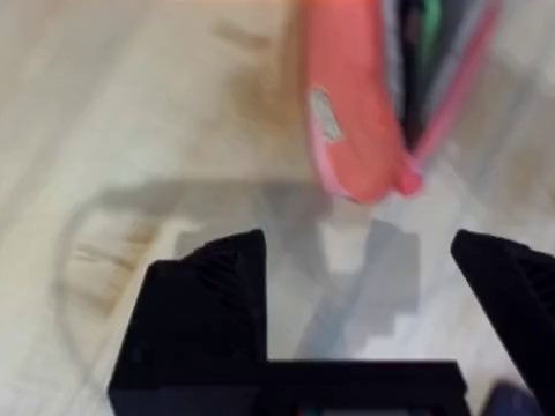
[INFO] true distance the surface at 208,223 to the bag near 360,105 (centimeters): 14
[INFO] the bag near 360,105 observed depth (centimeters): 26
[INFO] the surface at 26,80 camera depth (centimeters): 30
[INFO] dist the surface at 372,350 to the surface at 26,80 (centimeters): 33
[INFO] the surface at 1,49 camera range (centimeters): 30
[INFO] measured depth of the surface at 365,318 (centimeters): 32
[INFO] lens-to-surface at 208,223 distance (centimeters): 31
